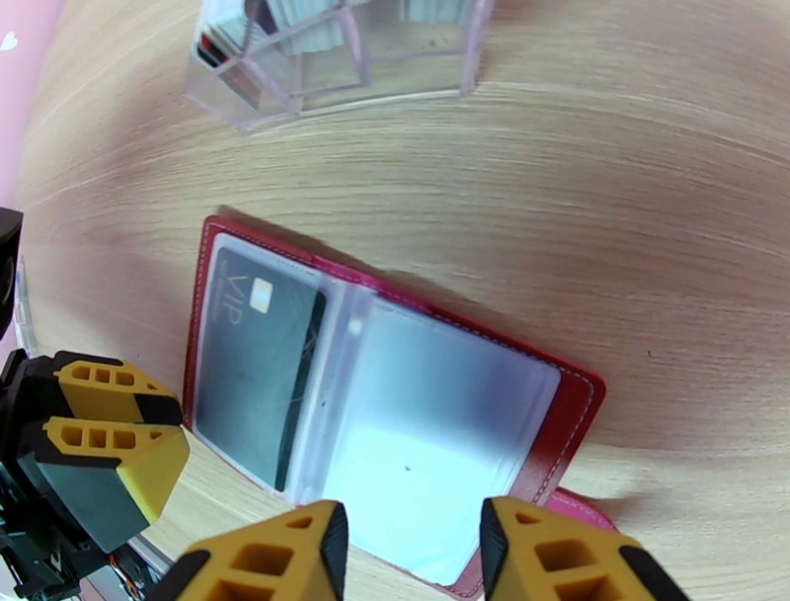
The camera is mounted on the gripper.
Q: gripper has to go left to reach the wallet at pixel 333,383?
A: Yes
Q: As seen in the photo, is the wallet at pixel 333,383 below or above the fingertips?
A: Above
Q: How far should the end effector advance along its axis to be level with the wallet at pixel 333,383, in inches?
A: 2.0
